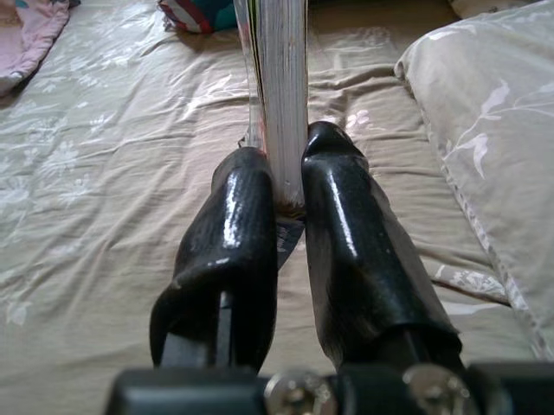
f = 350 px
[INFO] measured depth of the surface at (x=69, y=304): 460mm
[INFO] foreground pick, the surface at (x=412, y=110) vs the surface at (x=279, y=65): The surface at (x=279, y=65)
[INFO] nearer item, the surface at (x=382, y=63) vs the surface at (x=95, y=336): The surface at (x=95, y=336)
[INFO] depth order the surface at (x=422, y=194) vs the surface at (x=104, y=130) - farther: The surface at (x=104, y=130)
